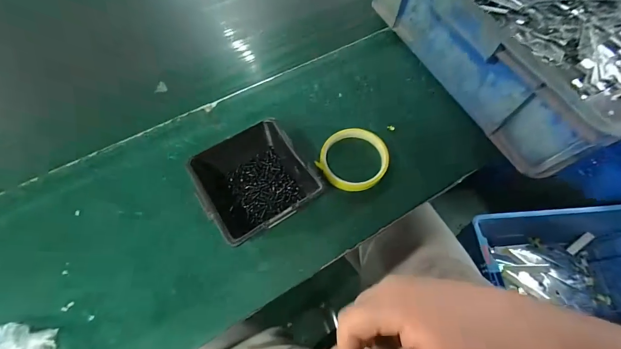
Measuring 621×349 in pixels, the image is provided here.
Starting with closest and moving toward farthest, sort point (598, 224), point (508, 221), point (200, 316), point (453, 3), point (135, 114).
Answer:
point (200, 316), point (453, 3), point (135, 114), point (598, 224), point (508, 221)

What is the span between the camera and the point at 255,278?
0.34 meters

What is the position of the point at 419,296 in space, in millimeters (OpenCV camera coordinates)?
(81, 91, 221)

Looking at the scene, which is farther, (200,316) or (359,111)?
(359,111)

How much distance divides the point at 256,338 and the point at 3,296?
0.32 m

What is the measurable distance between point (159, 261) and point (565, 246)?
142.5 centimetres

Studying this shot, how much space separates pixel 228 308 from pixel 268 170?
0.17 metres

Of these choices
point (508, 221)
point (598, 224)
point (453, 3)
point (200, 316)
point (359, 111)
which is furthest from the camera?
point (508, 221)

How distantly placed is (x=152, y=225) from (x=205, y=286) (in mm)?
106

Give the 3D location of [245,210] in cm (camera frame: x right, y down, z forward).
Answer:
(-7.9, 4.4, 36.1)

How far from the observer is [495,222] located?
1343mm

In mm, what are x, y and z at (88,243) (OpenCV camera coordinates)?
(-265, 82, 355)

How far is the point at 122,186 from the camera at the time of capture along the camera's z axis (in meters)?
0.38

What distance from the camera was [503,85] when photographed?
0.38 m

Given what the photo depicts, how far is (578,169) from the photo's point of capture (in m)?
1.08

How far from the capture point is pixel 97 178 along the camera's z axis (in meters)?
0.39

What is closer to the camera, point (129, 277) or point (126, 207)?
point (129, 277)

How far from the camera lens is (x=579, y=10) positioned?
518 mm

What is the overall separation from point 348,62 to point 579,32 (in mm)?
412

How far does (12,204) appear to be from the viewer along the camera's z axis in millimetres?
371

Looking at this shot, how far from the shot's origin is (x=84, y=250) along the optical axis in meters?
0.35

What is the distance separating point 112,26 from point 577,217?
1.62 meters

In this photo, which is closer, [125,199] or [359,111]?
[125,199]
